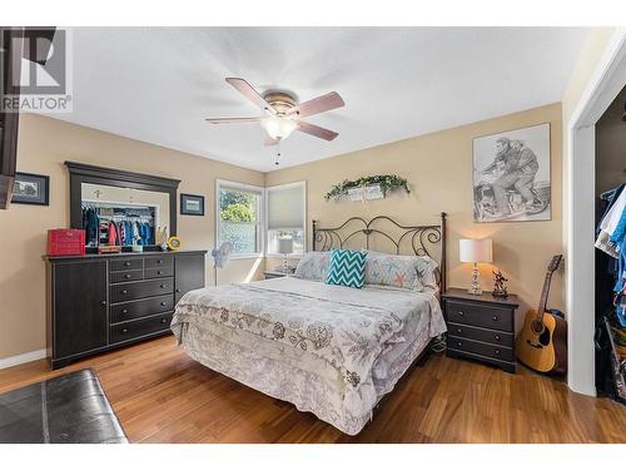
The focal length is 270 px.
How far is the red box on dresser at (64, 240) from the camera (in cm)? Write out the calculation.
Edge pixels: (47, 242), (85, 242)
Real size ≈ 38.2 cm
Size in pixels = 85 - 47 = 38 px
Depth = focal length × real size / size in pixels = 270 × 38.2 / 38 = 271.4 cm
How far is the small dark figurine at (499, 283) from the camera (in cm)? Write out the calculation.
Edge pixels: (500, 270), (500, 297)
Real size ≈ 28.2 cm
Size in pixels = 297 - 270 = 27 px
Depth = focal length × real size / size in pixels = 270 × 28.2 / 27 = 282.0 cm
